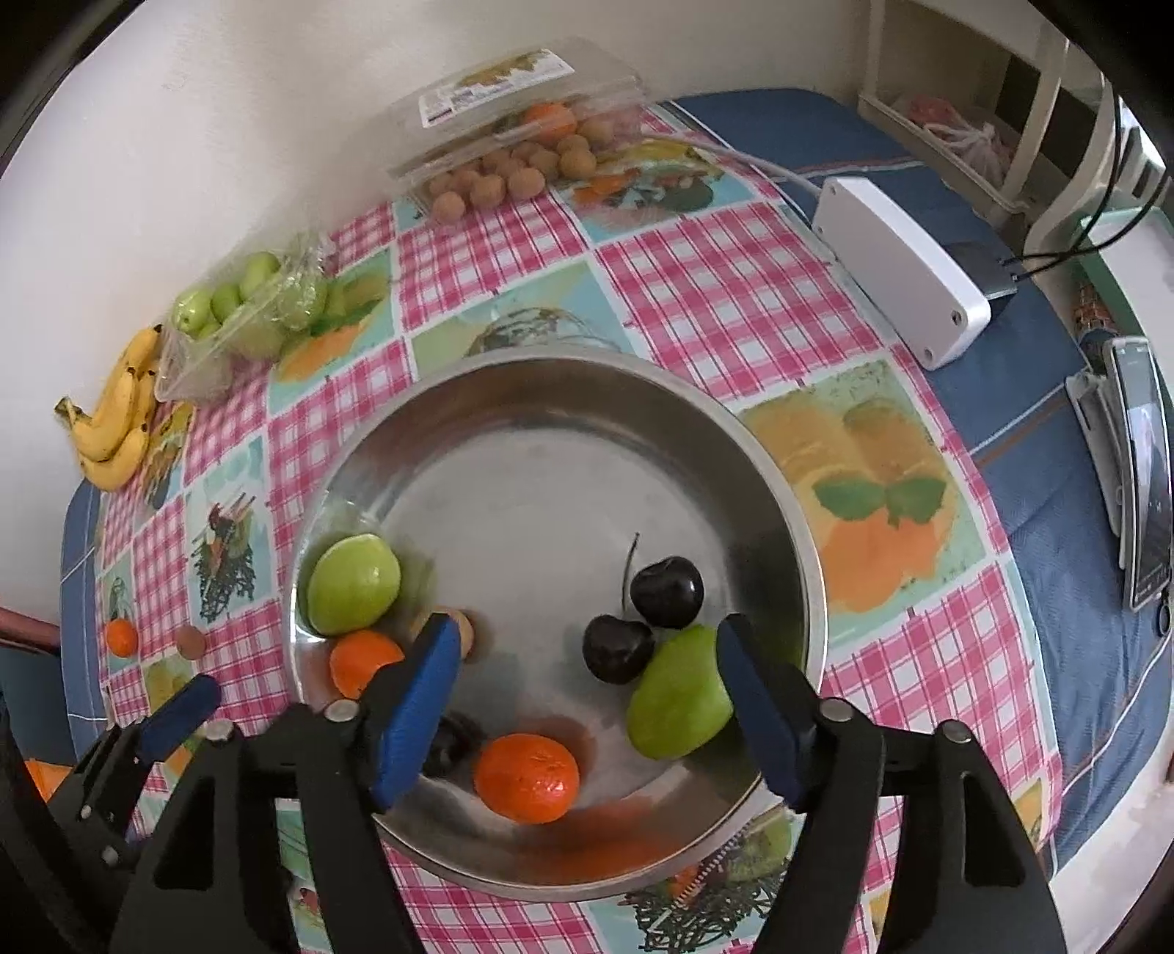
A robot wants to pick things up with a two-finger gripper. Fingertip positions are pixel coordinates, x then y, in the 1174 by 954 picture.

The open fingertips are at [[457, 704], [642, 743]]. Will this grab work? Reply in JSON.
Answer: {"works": false, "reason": "slips"}

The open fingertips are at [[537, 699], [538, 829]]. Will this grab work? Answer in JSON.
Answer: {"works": true}

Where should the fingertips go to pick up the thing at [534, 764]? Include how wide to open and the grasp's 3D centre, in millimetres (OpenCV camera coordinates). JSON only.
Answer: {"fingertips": [[487, 718], [592, 817]], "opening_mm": 62, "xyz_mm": [-19, 112, 166]}

